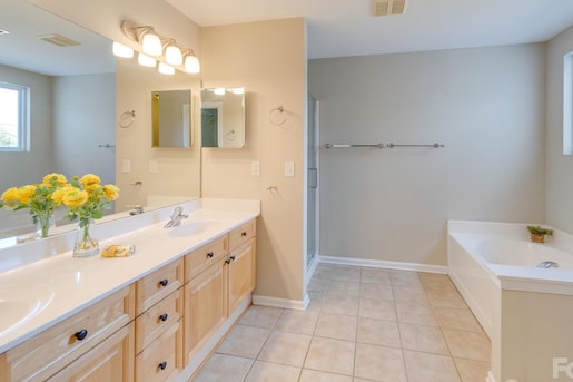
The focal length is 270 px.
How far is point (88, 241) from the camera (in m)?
1.346
